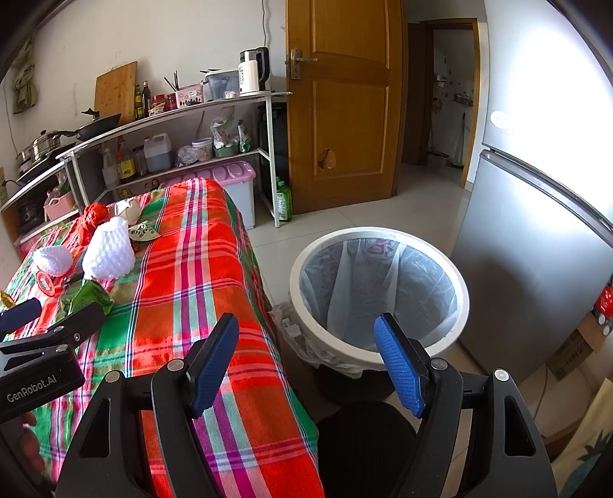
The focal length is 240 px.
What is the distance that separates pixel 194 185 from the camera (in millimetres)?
464

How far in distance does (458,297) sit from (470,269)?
430mm

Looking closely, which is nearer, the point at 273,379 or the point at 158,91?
the point at 273,379

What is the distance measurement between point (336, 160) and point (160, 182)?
1.05 meters

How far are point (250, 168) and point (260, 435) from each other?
1.23 meters

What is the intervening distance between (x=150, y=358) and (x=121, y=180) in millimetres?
1379

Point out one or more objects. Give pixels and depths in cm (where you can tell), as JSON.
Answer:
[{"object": "lined white bin", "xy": [379, 291], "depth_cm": 41.8}, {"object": "wooden door", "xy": [341, 107], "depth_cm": 111.5}, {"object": "grey fridge", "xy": [536, 245]}, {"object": "pink-lidded box", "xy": [234, 180], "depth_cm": 106.8}]

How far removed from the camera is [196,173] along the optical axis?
47.00 inches

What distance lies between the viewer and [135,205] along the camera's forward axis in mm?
341

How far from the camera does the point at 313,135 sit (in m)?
1.17

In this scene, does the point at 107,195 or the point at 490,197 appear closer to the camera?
the point at 490,197

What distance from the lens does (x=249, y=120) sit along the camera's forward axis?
1.25m

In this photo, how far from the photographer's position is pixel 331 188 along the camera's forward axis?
139.9cm

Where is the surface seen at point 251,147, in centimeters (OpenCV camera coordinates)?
(-31.5, -65.6, 127.2)

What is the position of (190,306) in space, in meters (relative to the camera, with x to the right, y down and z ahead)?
(-0.106, 0.045, 0.200)

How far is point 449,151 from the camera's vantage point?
267.3 centimetres

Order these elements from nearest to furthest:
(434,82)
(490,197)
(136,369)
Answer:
1. (136,369)
2. (490,197)
3. (434,82)

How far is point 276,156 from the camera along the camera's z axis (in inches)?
49.81
